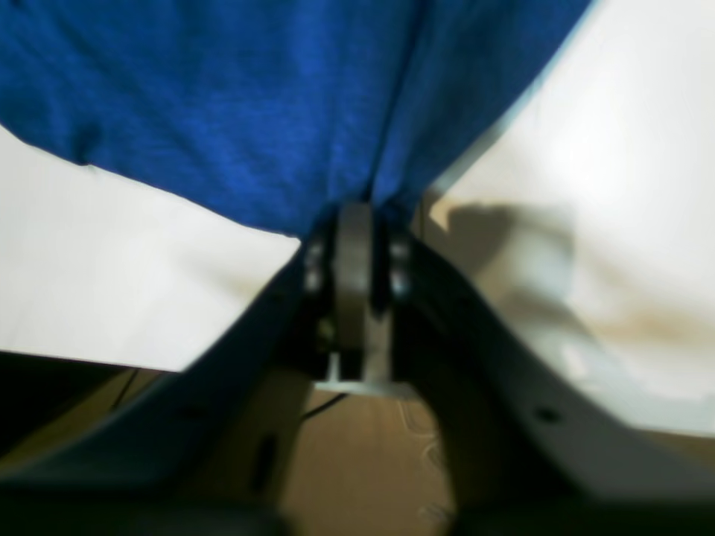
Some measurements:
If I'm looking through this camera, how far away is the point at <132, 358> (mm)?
approximately 216 millimetres

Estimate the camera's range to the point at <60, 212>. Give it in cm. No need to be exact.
approximately 20 centimetres

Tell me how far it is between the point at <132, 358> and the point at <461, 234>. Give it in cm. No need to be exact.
approximately 18 centimetres

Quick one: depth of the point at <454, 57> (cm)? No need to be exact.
approximately 11 centimetres

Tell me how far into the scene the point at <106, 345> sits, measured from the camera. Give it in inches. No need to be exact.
approximately 9 inches

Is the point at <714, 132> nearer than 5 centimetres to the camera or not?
no

